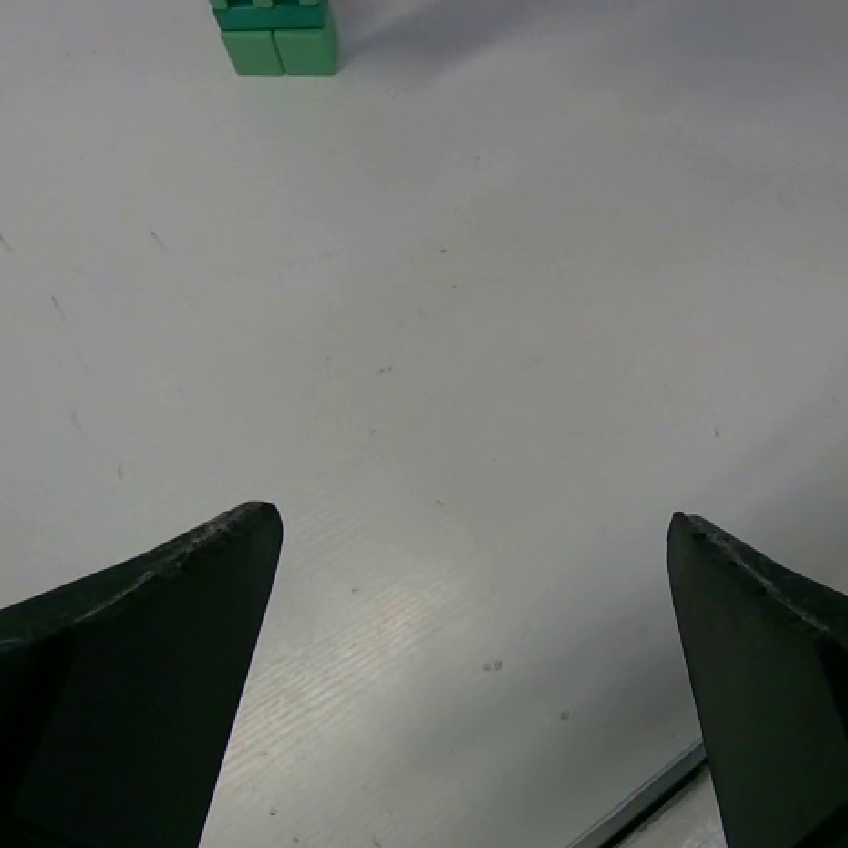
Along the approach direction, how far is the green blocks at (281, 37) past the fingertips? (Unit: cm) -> 35.2 cm
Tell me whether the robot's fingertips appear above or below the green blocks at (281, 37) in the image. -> below
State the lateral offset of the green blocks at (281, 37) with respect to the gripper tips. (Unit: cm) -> 12.0 cm to the left
